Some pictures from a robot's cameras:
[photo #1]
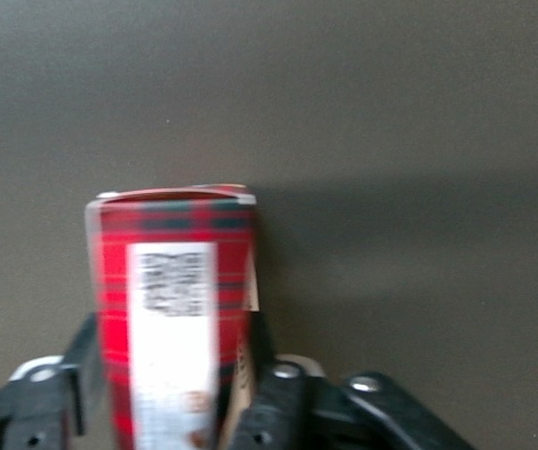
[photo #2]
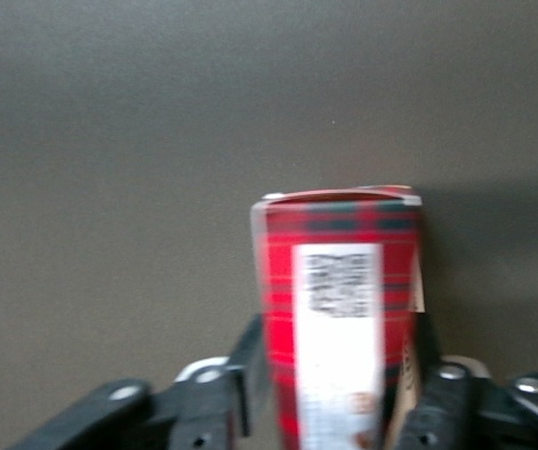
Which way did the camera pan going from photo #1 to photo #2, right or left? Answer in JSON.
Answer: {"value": "left"}
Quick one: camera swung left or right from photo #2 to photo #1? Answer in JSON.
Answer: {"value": "right"}
